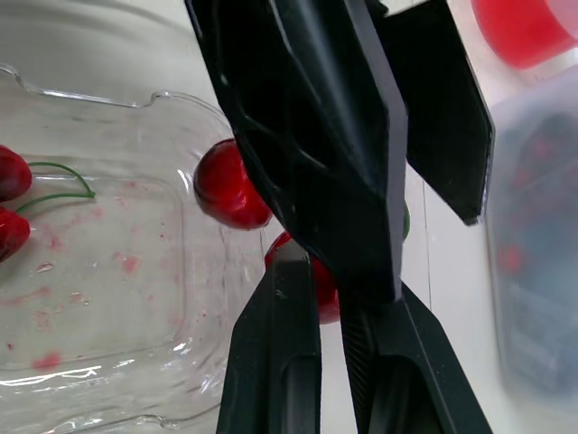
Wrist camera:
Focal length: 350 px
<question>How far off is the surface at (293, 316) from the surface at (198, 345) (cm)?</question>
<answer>17.9</answer>
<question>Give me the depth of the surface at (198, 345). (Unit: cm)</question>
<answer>22.1</answer>
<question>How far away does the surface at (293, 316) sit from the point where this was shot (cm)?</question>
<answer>6.5</answer>
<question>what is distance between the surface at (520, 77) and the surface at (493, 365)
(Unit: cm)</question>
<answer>41.0</answer>
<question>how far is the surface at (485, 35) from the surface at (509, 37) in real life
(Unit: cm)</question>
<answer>2.9</answer>
